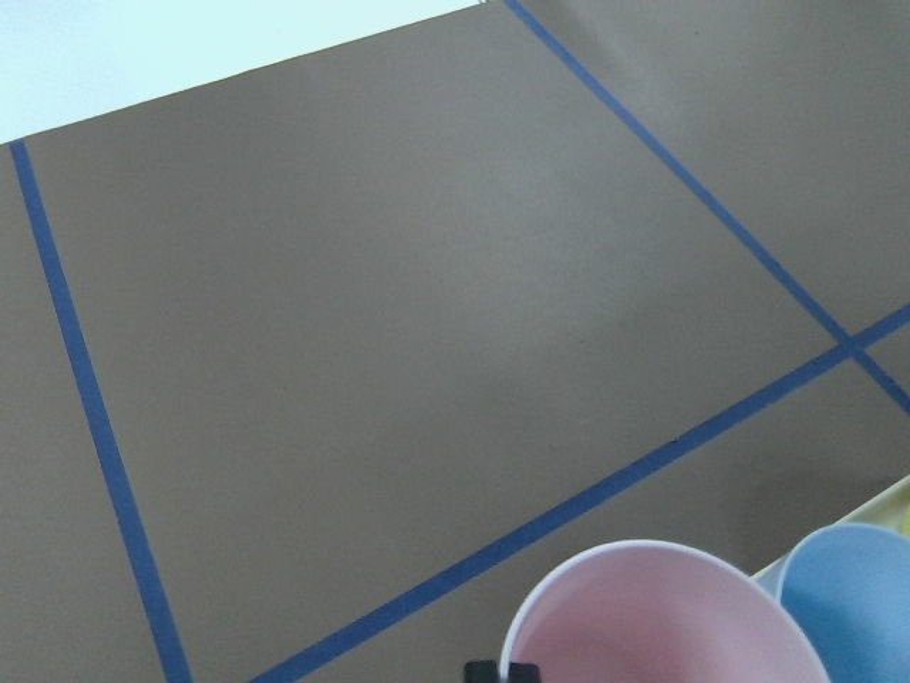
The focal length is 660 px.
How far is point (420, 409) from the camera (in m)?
0.362
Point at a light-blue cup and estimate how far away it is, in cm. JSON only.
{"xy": [842, 582], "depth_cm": 27.7}
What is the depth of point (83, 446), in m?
0.343
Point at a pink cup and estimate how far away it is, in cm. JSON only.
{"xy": [630, 611], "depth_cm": 20.6}
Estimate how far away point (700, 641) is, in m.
0.202
